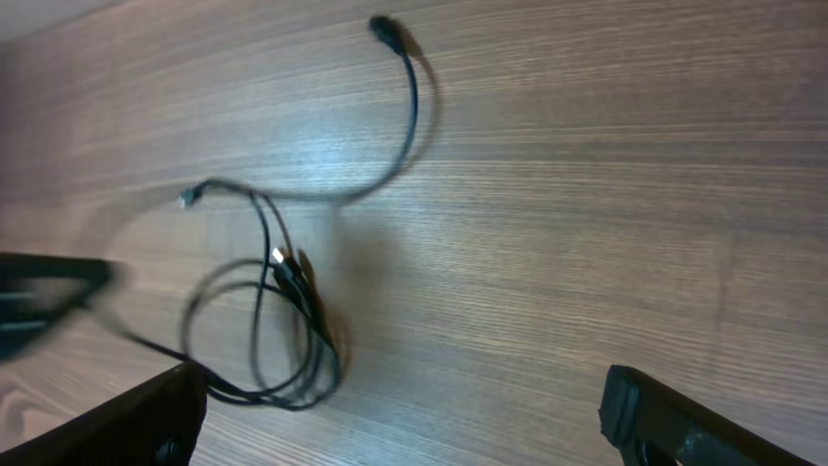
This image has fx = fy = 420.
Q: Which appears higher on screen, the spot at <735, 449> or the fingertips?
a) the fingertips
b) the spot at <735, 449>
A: a
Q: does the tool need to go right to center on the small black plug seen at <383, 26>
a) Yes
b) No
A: b
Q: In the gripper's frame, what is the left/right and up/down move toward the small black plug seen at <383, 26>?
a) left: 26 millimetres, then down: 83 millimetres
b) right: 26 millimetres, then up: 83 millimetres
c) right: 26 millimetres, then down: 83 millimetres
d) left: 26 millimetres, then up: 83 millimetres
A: d
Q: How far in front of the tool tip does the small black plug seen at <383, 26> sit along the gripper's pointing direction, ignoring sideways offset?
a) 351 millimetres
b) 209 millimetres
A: a
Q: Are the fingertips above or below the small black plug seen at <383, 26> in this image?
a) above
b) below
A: b
